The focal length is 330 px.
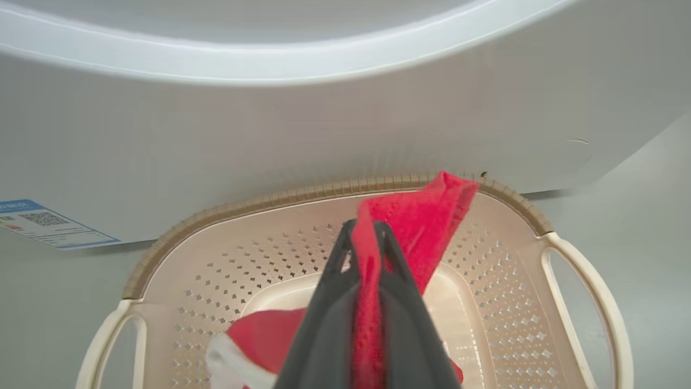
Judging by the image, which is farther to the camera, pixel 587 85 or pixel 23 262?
pixel 23 262

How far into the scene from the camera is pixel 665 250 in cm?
32.0

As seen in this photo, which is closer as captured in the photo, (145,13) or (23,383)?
(145,13)

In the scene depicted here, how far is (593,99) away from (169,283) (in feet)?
0.98

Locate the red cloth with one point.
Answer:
[414, 222]

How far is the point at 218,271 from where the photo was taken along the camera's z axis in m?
0.27

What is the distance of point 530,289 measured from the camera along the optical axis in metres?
0.20

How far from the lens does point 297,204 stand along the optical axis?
23.0cm

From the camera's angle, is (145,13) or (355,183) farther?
(355,183)

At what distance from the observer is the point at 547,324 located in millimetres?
194

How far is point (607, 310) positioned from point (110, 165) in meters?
0.29

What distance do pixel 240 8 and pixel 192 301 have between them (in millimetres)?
212

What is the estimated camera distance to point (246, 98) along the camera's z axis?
0.16 metres

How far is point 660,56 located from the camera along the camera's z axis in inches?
5.87

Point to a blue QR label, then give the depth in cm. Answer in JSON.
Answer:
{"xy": [35, 222], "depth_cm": 27.4}

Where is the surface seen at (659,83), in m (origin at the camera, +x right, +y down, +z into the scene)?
(0.190, -0.067, 0.172)

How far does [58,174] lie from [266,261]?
0.502ft

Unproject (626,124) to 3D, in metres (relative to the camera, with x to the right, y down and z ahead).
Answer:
(0.204, -0.050, 0.213)

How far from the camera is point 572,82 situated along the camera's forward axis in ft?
0.55

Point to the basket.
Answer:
(580,289)
